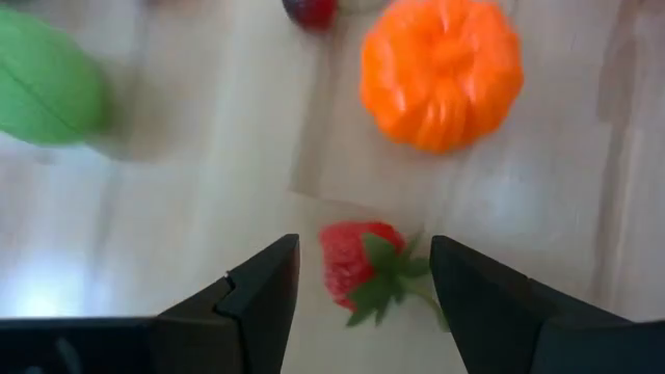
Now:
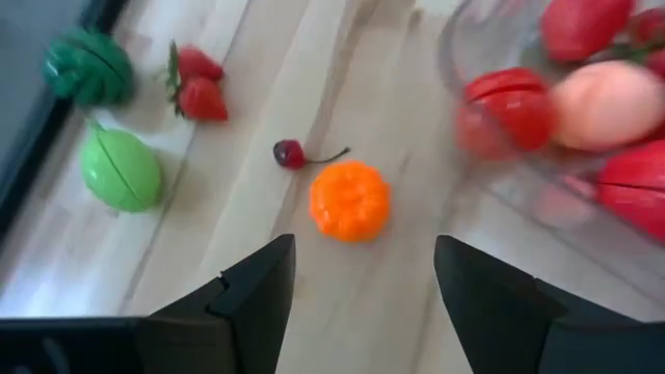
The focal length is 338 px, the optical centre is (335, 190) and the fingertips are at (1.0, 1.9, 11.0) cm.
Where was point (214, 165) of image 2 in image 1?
[185, 58]
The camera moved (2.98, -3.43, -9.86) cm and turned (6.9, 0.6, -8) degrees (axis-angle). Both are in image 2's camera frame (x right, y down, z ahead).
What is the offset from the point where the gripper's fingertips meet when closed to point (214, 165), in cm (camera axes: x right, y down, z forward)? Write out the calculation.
Match in image 1: (185, 58)
Lens distortion: small
Without the rotation = (185, 58) rotated by (-6.9, -0.6, 8) degrees = (203, 84)
Shift in y = 84 - 165 = -81 px
Pixels from centre = 84 - 190 = -106 px
Depth = (focal length · move down - pixels from centre · move ahead) / shift = (338 · (-3.43) - (-106) · (-9.86)) / (-81) = (-1159.34 - 1045.16) / (-81) = -2204.5 / (-81) = 27.2 cm
Right of the camera = (x - centre x) · depth / focal length = (214 - 335) · 27.2 / 338 = -9.7 cm
Down from the camera = (y - centre y) · depth / focal length = (165 - 190) · 27.2 / 338 = -2.0 cm
From the fingertips = (right, down, depth) - fingertips = (-9.7, -2.0, 27.2) - (1.0, 1.9, 11.0) = (-10.7, -3.9, 16.2) cm
Between the fingers? no
